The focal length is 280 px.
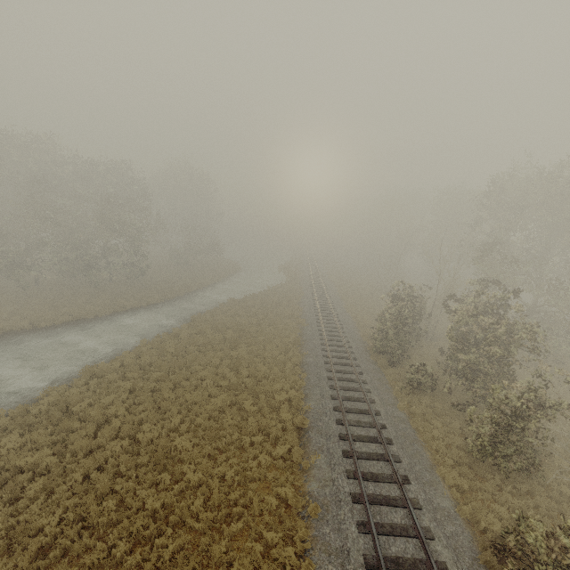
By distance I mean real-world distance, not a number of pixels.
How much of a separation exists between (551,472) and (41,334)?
32506 mm

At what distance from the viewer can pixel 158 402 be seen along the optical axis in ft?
50.5

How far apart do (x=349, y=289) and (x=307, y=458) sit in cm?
3358

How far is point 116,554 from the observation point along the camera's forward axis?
28.1 ft

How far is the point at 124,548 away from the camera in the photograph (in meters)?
8.60

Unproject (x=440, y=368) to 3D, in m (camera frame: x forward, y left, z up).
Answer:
(21.56, -11.76, -6.30)

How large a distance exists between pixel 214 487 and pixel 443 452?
1058cm

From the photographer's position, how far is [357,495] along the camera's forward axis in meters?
10.5

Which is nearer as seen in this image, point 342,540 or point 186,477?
point 342,540

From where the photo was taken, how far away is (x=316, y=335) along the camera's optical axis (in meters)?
24.7

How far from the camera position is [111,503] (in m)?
9.75

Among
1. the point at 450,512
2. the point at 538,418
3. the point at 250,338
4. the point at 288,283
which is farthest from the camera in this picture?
the point at 288,283

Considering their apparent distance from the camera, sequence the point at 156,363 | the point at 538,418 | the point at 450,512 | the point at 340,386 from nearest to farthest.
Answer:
the point at 450,512
the point at 538,418
the point at 340,386
the point at 156,363

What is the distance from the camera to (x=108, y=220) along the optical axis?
30047 millimetres

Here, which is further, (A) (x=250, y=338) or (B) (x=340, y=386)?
(A) (x=250, y=338)

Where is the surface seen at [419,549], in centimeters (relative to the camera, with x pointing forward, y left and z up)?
(892, -420, -829)

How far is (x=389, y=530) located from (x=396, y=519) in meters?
0.57

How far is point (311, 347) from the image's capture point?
73.9 ft

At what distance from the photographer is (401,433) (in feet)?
46.3

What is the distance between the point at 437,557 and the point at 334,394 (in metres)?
8.18

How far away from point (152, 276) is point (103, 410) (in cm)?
3030

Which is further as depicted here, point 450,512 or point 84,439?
point 84,439

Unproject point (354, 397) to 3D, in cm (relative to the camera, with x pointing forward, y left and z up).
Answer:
(1627, -394, -643)
